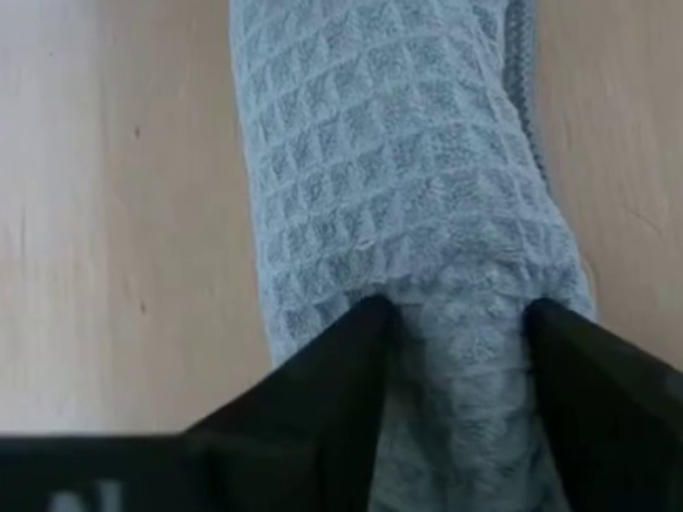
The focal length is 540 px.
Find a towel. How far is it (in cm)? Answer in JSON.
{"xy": [404, 211], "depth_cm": 10.4}
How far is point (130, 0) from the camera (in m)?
0.144
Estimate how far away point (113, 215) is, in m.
0.140
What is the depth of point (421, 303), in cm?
10.2
